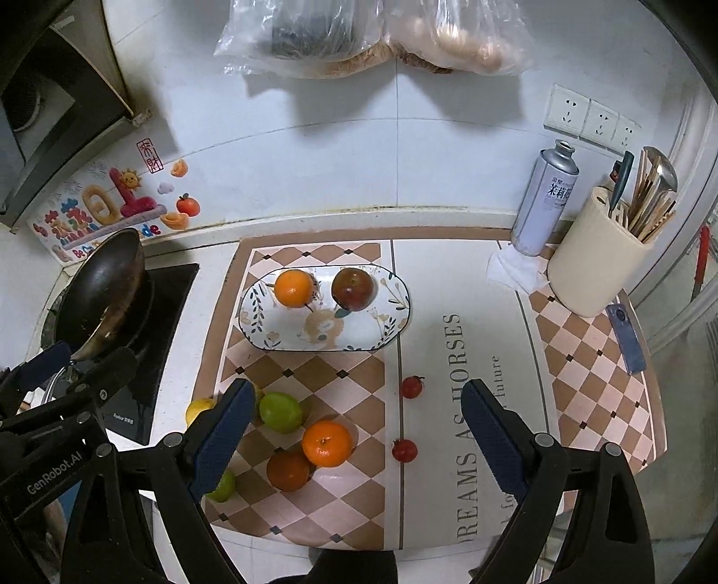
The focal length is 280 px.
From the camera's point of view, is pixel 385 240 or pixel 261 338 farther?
pixel 385 240

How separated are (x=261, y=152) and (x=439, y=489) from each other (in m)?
0.59

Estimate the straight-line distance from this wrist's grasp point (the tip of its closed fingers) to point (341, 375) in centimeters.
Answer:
27.8

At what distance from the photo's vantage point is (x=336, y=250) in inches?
21.00

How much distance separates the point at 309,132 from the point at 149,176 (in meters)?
0.36

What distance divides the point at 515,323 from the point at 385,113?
40.5 cm

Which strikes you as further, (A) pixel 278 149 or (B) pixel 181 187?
(B) pixel 181 187

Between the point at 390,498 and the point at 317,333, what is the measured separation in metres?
0.27

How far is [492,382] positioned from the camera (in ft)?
1.21

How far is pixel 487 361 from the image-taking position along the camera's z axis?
1.270ft

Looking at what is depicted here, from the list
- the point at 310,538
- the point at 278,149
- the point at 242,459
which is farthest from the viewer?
the point at 278,149

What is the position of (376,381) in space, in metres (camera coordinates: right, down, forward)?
(0.027, 0.109, 0.388)

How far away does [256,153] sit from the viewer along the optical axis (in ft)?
1.36

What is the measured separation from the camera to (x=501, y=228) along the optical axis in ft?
1.77

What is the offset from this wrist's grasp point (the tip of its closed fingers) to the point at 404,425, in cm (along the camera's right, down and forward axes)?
(6.3, 12.7, 22.1)

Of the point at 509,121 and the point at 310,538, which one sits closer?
the point at 310,538

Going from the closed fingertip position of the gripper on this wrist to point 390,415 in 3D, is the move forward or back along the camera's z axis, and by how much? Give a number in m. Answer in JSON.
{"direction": "forward", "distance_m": 0.231}

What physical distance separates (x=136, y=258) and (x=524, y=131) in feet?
2.37

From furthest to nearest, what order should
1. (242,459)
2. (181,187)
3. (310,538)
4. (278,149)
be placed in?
(181,187), (278,149), (242,459), (310,538)

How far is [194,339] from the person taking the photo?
1.477 ft

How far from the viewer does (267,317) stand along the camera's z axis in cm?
45.3

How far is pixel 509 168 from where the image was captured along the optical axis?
42.3 centimetres

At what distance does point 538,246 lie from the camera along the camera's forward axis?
46.5 cm

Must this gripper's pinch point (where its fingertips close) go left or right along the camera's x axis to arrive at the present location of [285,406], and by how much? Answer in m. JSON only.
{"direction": "left", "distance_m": 0.093}

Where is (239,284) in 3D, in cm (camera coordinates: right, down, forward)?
(-23.0, -4.0, 50.8)

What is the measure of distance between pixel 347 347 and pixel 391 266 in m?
0.18

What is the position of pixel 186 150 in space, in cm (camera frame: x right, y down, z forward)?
(-31.8, -28.8, 38.6)
